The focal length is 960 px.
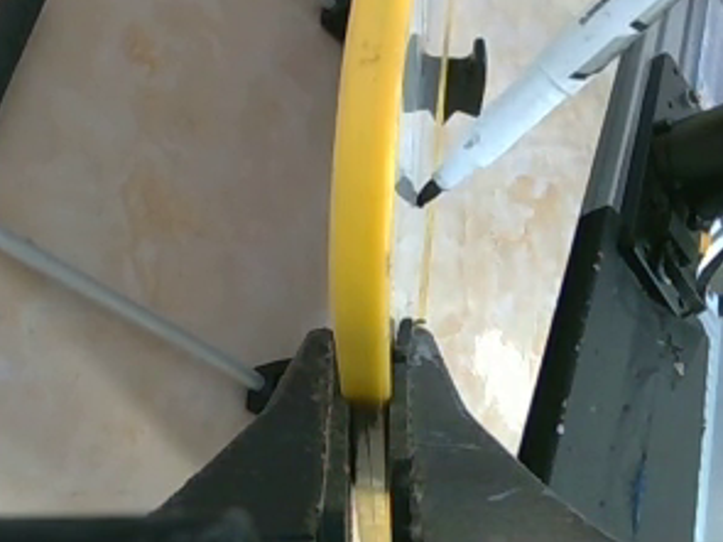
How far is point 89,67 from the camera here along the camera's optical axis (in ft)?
0.836

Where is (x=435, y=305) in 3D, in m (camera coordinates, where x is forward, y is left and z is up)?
(0.356, -0.027, -0.012)

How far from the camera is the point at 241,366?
268mm

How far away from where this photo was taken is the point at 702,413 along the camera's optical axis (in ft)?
1.691

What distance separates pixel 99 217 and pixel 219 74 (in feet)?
0.235

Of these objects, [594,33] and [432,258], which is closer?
[594,33]

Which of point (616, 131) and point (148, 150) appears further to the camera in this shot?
point (616, 131)

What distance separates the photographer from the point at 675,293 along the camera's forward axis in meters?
0.517

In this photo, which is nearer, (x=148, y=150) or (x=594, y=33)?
(x=594, y=33)

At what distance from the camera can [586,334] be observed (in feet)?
1.443

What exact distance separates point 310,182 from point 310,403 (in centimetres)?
21.4

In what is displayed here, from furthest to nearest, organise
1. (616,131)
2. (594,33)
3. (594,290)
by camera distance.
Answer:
(616,131) > (594,290) > (594,33)

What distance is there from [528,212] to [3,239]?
26.6 cm

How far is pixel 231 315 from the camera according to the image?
27.3 cm

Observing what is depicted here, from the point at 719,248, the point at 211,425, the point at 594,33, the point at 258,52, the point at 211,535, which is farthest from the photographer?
the point at 719,248

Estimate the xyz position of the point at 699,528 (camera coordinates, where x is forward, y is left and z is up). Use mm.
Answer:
(474, -167, -127)

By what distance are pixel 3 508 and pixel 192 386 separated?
61mm

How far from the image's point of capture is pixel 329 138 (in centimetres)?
32.9

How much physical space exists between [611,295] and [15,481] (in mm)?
329

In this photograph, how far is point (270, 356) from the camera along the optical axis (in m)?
0.281

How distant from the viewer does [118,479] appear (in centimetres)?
23.1

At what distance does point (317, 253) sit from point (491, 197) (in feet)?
0.412

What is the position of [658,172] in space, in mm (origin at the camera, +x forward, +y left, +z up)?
(541, -168, 56)
